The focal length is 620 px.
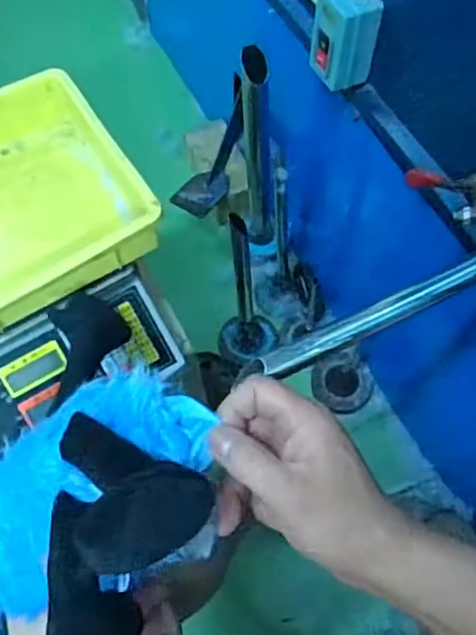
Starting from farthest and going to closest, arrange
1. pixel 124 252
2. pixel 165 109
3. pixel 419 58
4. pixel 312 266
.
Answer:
pixel 165 109 → pixel 312 266 → pixel 419 58 → pixel 124 252

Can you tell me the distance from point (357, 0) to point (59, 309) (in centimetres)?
44.5

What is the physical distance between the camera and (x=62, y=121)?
2.266 feet

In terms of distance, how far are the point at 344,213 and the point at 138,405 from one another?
31.31 inches

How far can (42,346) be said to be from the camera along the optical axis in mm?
620

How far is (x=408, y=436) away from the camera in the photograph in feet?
3.331

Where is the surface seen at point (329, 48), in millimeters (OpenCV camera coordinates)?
(102, -301, 689)

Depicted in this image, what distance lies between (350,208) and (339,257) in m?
0.093

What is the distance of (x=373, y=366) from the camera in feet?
3.402

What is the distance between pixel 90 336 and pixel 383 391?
23.49 inches

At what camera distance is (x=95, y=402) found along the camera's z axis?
37.9 cm

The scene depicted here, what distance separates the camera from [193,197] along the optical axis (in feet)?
3.783

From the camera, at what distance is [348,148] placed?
102.4 centimetres

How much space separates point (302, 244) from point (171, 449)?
0.834 metres

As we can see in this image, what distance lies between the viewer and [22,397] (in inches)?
24.22

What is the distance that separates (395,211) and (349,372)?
0.915ft

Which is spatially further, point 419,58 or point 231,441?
point 419,58

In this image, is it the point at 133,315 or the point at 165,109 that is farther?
the point at 165,109

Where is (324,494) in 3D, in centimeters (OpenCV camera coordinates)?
(4.7, 9.6, 33.6)

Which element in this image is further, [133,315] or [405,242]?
[405,242]

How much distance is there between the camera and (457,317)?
3.000 ft

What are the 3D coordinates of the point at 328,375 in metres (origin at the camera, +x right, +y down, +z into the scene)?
(0.153, 0.099, 1.050)

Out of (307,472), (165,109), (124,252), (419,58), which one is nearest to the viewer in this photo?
(307,472)
